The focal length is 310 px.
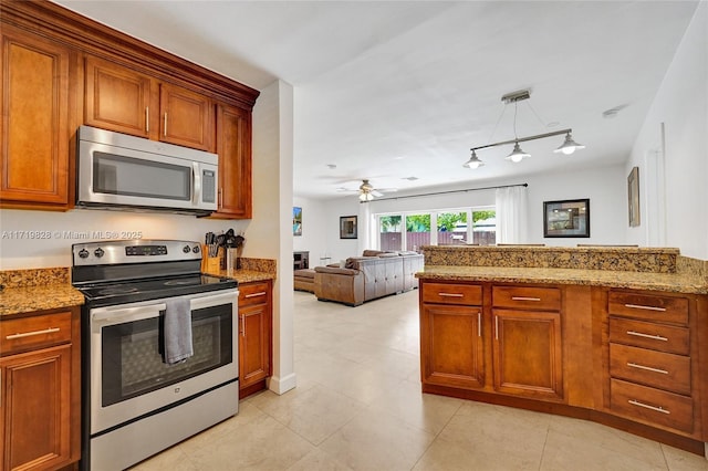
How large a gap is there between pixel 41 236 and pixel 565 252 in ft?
11.9

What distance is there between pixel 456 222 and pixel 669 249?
18.3ft

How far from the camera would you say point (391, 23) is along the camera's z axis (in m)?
1.89

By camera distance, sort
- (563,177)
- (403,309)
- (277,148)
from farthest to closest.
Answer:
(563,177) > (403,309) > (277,148)

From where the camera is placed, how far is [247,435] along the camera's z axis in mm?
1890

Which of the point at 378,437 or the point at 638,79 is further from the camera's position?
the point at 638,79

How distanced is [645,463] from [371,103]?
123 inches

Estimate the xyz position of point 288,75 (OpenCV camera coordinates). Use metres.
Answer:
(-0.51, -1.25, 2.46)

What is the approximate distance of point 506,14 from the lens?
1.85 m

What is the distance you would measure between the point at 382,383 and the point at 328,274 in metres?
3.24

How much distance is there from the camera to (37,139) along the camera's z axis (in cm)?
174

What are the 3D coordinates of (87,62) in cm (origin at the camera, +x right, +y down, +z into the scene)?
(-162, -105, 191)

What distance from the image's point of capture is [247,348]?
7.50 feet

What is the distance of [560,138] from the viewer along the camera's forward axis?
417 cm

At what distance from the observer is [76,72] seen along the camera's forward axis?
1.87m

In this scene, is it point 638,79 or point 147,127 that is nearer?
point 147,127

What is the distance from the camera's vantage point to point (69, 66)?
1843 mm

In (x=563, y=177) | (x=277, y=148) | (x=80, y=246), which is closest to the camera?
(x=80, y=246)

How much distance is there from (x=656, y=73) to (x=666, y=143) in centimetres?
56

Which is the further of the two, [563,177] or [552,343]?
[563,177]

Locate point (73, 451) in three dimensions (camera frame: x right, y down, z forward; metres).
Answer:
(-1.36, 1.05, 1.53)

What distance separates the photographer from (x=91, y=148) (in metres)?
1.83

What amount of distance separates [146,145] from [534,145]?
4.61m
